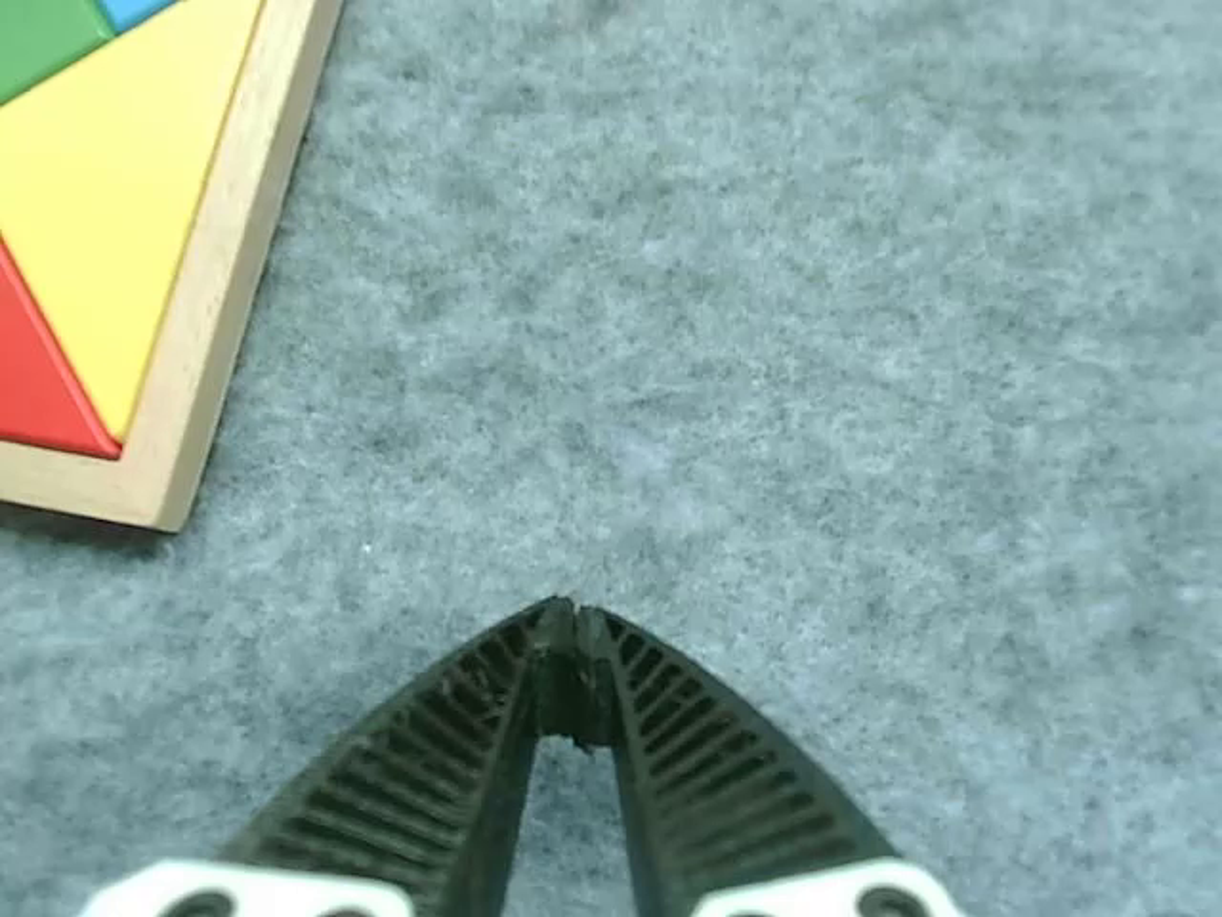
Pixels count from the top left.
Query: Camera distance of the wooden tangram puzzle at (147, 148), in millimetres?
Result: About 152mm
